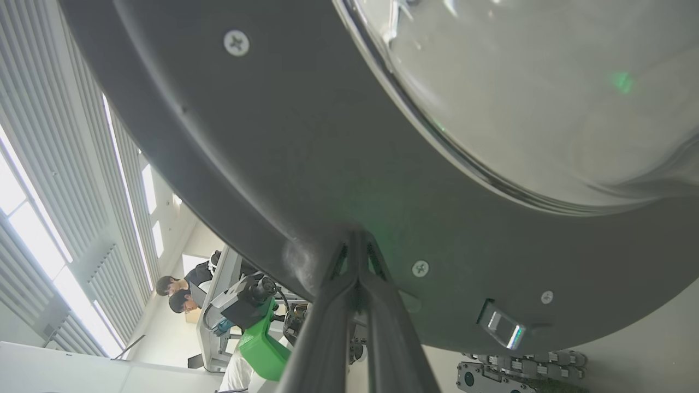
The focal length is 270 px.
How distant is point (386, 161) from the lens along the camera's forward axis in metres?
0.110
